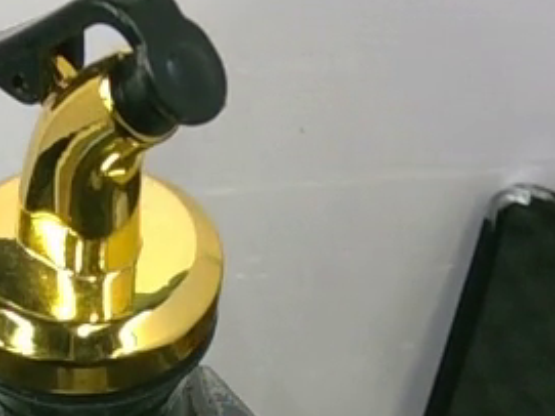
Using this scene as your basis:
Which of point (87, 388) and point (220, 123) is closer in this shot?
point (87, 388)

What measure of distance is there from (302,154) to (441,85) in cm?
7.5

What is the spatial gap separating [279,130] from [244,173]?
0.031 m

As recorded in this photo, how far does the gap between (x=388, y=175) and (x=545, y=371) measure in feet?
0.447

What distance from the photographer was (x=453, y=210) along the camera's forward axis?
0.509m

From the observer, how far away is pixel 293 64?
17.72 inches

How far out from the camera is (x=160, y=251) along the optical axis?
110mm

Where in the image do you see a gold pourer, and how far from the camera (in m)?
[80, 267], 0.103 m

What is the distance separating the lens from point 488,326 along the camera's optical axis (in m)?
0.515

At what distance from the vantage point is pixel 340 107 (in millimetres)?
467

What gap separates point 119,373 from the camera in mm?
103

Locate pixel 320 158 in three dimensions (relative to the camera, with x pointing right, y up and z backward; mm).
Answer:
(20, 25, -482)

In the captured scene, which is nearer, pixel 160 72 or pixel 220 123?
pixel 160 72

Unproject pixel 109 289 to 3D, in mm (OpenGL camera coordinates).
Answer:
(-20, -10, -104)

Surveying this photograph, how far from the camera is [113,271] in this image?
10.5cm

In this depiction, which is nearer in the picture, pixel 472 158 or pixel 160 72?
pixel 160 72

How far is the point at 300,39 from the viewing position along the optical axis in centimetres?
44.3

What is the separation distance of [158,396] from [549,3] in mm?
381
